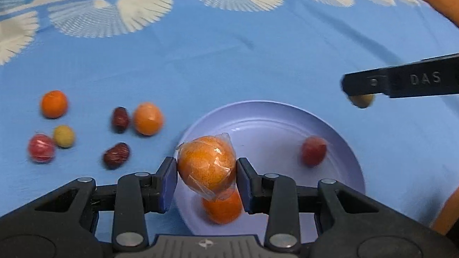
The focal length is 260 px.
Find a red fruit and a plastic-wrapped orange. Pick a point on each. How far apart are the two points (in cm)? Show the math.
Red fruit: pixel (314, 148), depth ≈ 26.3 cm
Plastic-wrapped orange: pixel (207, 159), depth ≈ 13.9 cm
Offset across the image ≈ 11.7 cm
Depth offset = 26.3 - 13.9 = 12.4 cm
Distance = sqrt(offset across the image^2 + depth offset^2) = sqrt(11.7^2 + 12.4^2) = 17.0 cm
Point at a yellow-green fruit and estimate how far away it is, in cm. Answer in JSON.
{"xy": [64, 135], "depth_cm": 25.8}
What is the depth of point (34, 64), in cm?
36.8
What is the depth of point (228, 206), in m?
0.20
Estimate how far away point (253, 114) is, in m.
0.31
